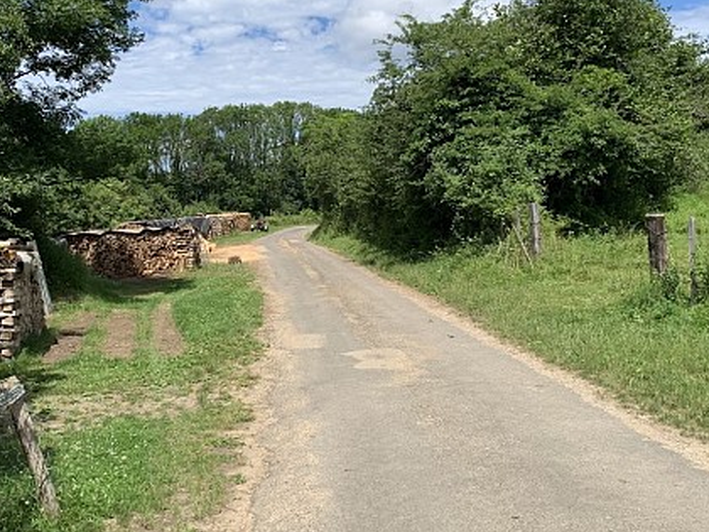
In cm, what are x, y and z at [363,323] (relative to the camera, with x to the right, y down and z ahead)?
(15, 103, 1372)

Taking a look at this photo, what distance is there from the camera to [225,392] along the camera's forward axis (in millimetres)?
9159

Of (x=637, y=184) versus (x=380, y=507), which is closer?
(x=380, y=507)

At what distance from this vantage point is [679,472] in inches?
231

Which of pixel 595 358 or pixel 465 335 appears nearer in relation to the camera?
pixel 595 358

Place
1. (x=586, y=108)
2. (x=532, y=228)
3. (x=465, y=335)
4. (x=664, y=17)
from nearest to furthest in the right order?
(x=465, y=335) → (x=532, y=228) → (x=586, y=108) → (x=664, y=17)

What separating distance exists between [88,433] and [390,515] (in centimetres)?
355

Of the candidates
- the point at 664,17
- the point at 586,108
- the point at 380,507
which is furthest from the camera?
the point at 664,17

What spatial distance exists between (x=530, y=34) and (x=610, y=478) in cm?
2030

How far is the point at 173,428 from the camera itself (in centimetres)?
758

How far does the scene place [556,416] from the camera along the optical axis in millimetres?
7415

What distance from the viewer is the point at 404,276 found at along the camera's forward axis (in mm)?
20917

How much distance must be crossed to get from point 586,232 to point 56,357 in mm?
14776

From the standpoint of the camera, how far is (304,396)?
8774 millimetres

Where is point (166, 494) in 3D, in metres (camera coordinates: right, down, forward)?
(-1.44, 1.73, 5.76)

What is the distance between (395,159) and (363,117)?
7.93 metres

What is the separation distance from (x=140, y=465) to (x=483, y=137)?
16.4 m

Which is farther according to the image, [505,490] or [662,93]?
[662,93]

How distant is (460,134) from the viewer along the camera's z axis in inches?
835

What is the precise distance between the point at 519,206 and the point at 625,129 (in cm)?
439

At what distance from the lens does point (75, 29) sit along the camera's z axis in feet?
61.7

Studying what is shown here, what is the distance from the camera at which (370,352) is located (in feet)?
36.3

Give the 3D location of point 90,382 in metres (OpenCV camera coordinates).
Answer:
(-3.50, 1.54, 9.87)
